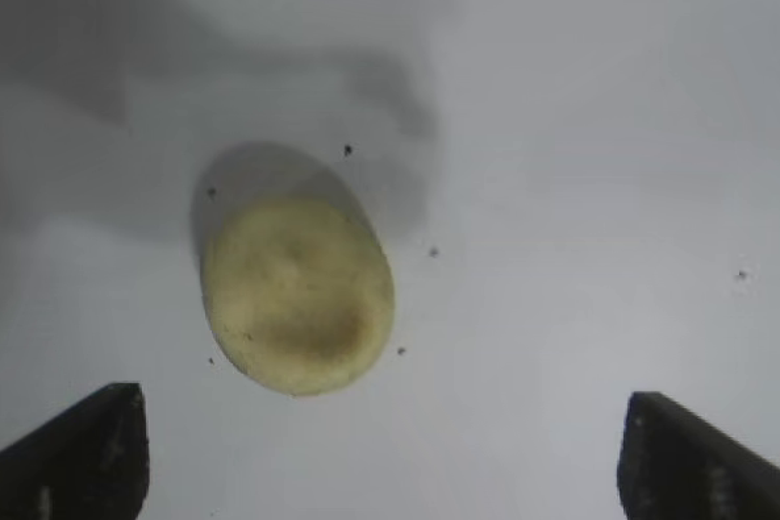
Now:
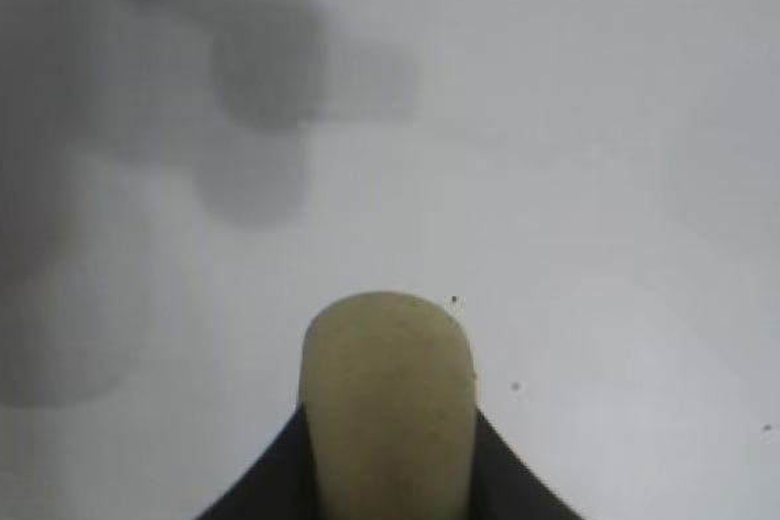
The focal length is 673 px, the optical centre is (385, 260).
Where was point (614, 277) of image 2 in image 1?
[536, 82]
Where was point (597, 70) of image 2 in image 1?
out of view
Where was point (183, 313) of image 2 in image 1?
[1, 175]
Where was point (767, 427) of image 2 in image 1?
[736, 255]
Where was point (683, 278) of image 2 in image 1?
[621, 76]
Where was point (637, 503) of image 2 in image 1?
[583, 362]
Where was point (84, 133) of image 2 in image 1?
out of view
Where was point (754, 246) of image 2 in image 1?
[706, 28]
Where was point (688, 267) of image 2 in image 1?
[626, 62]
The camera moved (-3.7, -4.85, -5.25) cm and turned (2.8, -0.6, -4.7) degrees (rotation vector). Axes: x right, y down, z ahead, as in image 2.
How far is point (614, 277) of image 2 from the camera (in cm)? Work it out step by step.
In image 1: (536, 82)
Lens distortion: small
Corrected for the turn = (536, 82) rotated by (-2.8, 0.6, 4.7) degrees = (554, 129)
Parallax in y = 129 - 277 = -148 px
Pixels from centre = 129 - 260 = -131 px
Depth = (focal length * move down - pixels from centre * move ahead) / parallax = (673 * (-4.85) - (-131) * (-5.25)) / (-148) = (-3264.05 - 687.75) / (-148) = -3951.8 / (-148) = 26.7 cm
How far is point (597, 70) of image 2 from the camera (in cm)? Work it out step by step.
In image 1: out of view, so can't triangulate
Depth: about 26.2 cm
